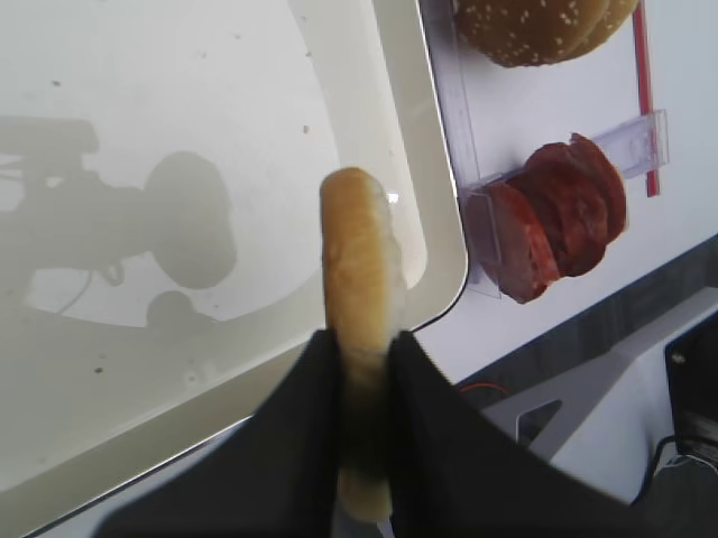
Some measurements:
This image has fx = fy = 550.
In this image, which is closer: point (x=427, y=416) or point (x=445, y=141)? point (x=427, y=416)
I want to know how far point (x=38, y=259) is from point (x=52, y=371). (in centimetres) Number only. 4.6
Depth to point (x=209, y=383), please. (in centimetres) Number only. 25.5
Need depth of point (x=38, y=259) from the camera. (in centimetres) Number only. 21.4
In this picture, how far from the camera is point (x=167, y=91) (centimetres)? Number only. 22.5
Which is further off, point (x=666, y=506) or point (x=52, y=371)? point (x=666, y=506)
